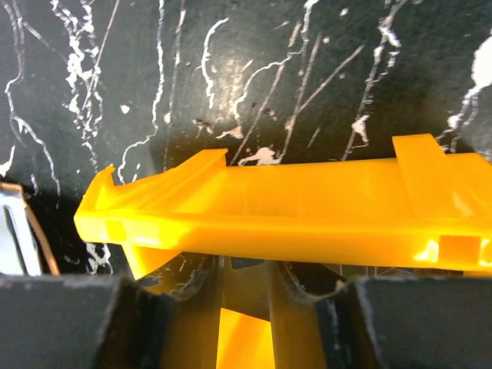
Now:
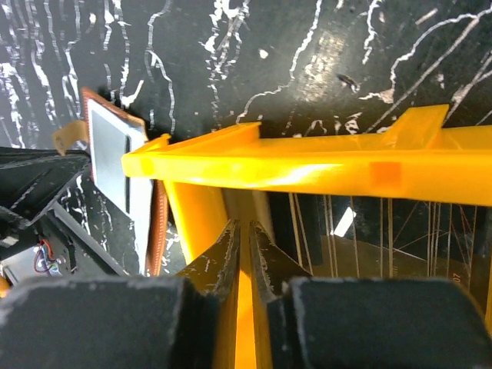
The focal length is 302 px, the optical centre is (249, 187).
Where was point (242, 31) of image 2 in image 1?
[100, 90]
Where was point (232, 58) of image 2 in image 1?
[98, 115]
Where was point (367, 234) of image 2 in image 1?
hidden
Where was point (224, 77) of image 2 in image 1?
[95, 134]
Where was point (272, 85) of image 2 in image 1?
[141, 136]
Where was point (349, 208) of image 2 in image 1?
hidden
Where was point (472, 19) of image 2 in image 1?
[279, 66]
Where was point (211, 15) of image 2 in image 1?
[67, 79]
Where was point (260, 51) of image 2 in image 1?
[122, 106]
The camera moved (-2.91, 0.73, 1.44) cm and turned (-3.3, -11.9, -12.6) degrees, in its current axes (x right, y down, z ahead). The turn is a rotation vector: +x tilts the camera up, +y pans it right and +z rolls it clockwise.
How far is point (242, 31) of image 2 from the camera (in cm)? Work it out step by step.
In image 1: (100, 90)
Lens distortion: small
Without the rotation = (100, 90) rotated by (3.3, 11.9, 12.6) degrees = (194, 56)
Shift in x = 194 - 242 = -48 px
Pixels from centre = 194 - 249 = -55 px
Depth = (focal length * move right - pixels from centre * move ahead) / shift = (302 * (-2.91) - (-55) * 1.44) / (-48) = (-878.82 - (-79.2)) / (-48) = -799.62 / (-48) = 16.7 cm
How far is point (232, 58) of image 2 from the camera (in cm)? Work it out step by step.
In image 1: (98, 115)
Lens distortion: small
Without the rotation = (98, 115) rotated by (3.3, 11.9, 12.6) degrees = (187, 79)
Shift in x = 187 - 232 = -45 px
Pixels from centre = 187 - 249 = -62 px
Depth = (focal length * move right - pixels from centre * move ahead) / shift = (302 * (-2.91) - (-62) * 1.44) / (-45) = (-878.82 - (-89.28)) / (-45) = -789.54 / (-45) = 17.5 cm
